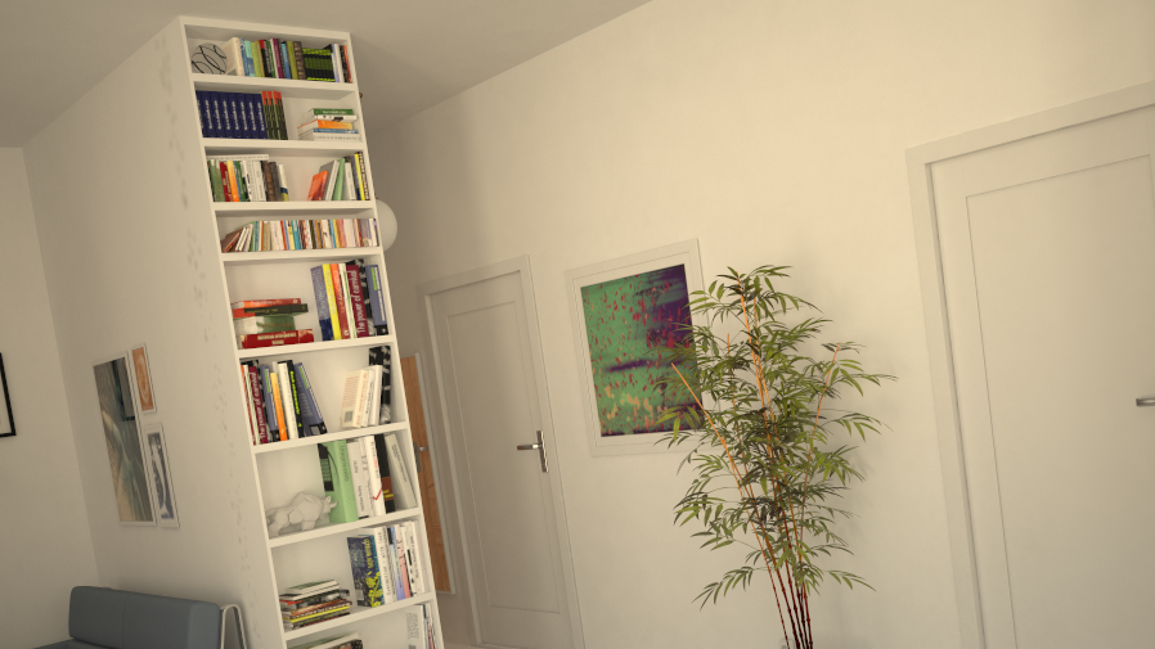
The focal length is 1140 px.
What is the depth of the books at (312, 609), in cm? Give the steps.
Edges: (281, 613), (349, 610)
True span ≈ 26.9 cm
Span in pixels = √((349 − 281)² + (613 − 610)²) = 68 px
Distance from the camera = focal length × true span / span in pixels = 1140 × 26.9 / 68 = 451.0 cm
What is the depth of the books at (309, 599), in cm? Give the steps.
Edges: (281, 603), (344, 593)
True span ≈ 24.8 cm
Span in pixels = √((344 − 281)² + (603 − 593)²) = 64 px
Distance from the camera = focal length × true span / span in pixels = 1140 × 24.8 / 64 = 441.8 cm
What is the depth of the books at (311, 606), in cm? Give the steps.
Edges: (281, 608), (349, 605)
True span ≈ 26.8 cm
Span in pixels = √((349 − 281)² + (608 − 605)²) = 68 px
Distance from the camera = focal length × true span / span in pixels = 1140 × 26.8 / 68 = 449.3 cm
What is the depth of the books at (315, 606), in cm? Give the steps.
Edges: (281, 610), (349, 605)
True span ≈ 27.1 cm
Span in pixels = √((349 − 281)² + (610 − 605)²) = 68 px
Distance from the camera = focal length × true span / span in pixels = 1140 × 27.1 / 68 = 454.3 cm
